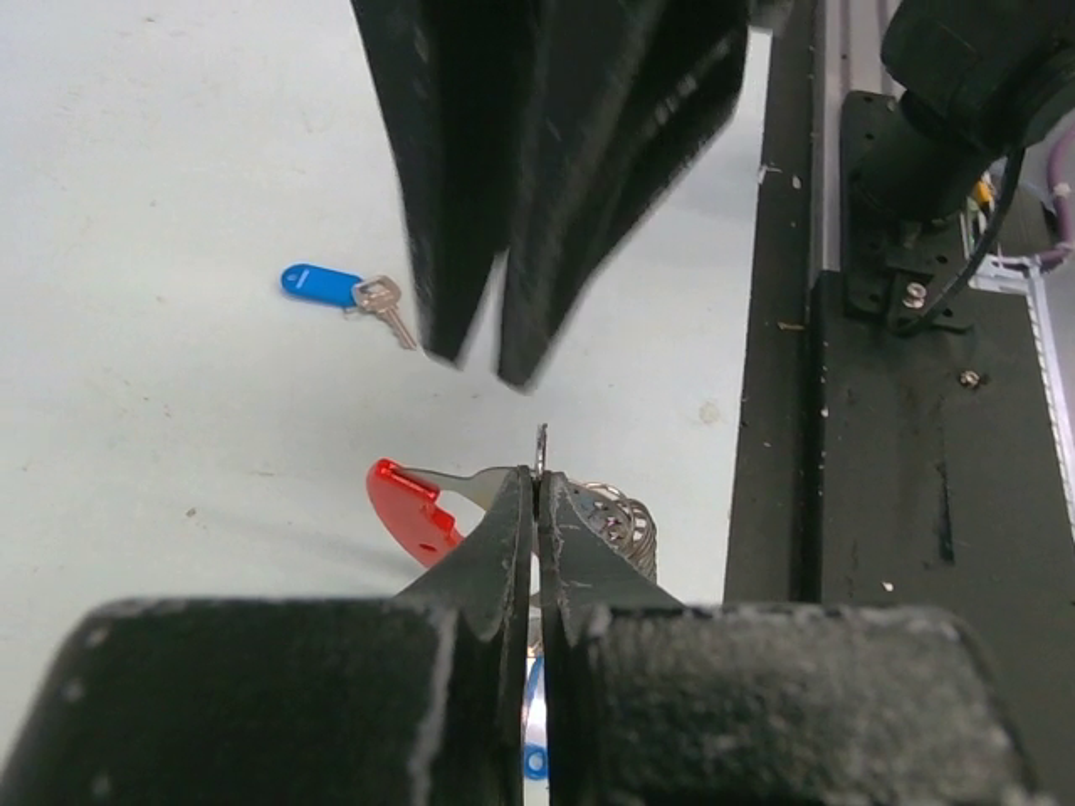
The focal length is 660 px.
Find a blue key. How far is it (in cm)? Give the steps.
Location: (314, 284)
Endpoints: (283, 276), (352, 292)
Size in pixels = √((352 − 283)² + (292 − 276)²) = 71 px
Actual size ≈ 4.0 cm
Distance = focal length × actual size / size in pixels = 660 × 4.0 / 71 = 37.2 cm
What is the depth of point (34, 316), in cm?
35.2
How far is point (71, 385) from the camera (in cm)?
33.2
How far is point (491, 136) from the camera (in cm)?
12.8
